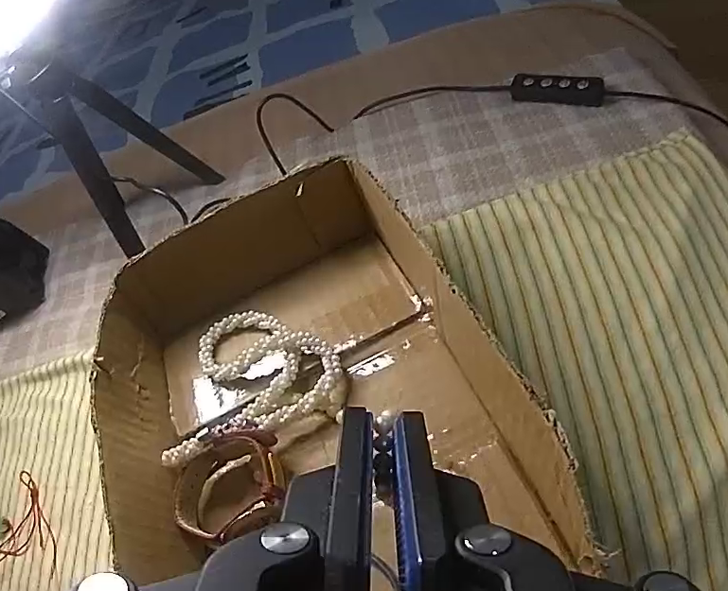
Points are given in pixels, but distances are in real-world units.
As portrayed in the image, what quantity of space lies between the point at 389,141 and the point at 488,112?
0.08 metres

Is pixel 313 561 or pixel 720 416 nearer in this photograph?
pixel 313 561

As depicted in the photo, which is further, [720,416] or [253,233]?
[253,233]

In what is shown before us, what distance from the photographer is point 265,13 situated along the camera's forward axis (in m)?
0.72

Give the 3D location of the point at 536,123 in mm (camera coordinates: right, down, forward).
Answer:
(122, -122, 388)

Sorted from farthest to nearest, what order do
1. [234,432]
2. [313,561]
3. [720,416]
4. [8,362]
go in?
[8,362], [234,432], [720,416], [313,561]

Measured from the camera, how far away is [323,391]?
0.29 m

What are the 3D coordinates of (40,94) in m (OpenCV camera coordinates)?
(-0.226, -0.138, 0.342)

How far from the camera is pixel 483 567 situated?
0.07 metres

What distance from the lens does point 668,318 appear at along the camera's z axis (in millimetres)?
261

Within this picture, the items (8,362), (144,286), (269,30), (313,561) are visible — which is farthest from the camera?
(269,30)

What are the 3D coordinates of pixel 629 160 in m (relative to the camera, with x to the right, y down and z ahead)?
(0.165, -0.083, 0.329)

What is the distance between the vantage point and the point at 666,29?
0.98 meters

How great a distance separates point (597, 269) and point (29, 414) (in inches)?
15.16

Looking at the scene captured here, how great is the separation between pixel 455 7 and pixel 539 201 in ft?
1.12

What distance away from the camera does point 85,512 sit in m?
0.30

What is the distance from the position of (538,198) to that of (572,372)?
4.72 inches

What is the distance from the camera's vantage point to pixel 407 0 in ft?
2.01

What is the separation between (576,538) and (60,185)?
594mm

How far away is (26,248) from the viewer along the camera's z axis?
1.486 ft

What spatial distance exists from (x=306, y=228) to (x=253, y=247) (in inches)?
1.33

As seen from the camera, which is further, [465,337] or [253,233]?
[253,233]

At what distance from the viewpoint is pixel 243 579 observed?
6.8 centimetres
